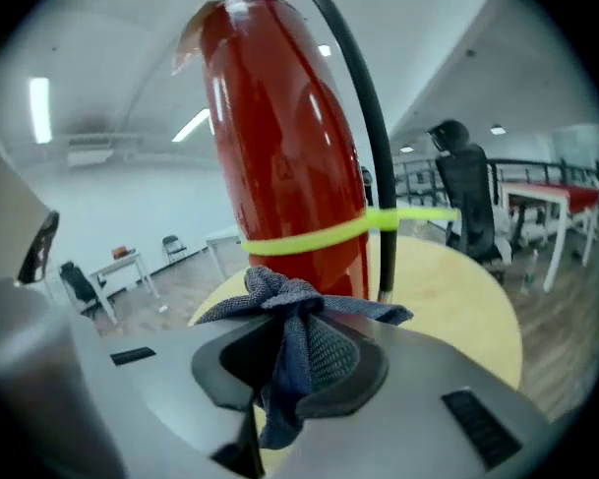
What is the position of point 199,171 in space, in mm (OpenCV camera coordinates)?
(-3180, -2147, 3911)

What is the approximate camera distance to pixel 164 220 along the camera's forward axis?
299.8 centimetres

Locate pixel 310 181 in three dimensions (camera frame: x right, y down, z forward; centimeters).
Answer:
(0.7, -3.9, 9.6)

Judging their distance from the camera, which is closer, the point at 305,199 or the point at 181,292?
the point at 305,199

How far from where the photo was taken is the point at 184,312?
4.484ft

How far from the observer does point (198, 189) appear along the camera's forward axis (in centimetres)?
390.5

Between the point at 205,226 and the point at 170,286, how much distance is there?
2.50m

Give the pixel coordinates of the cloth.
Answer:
(286, 308)

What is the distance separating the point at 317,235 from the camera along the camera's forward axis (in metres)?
0.10

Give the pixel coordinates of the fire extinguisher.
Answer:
(275, 150)

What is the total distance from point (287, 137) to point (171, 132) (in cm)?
517.3

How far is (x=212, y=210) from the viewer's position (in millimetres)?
4389

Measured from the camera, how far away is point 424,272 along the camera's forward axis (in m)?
0.25

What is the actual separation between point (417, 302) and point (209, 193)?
17.744 feet

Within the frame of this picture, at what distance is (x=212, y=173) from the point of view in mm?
4390

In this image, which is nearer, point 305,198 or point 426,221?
point 305,198

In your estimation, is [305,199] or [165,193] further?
[165,193]

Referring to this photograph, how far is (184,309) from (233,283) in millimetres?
1744

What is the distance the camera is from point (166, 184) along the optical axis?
3.00 meters
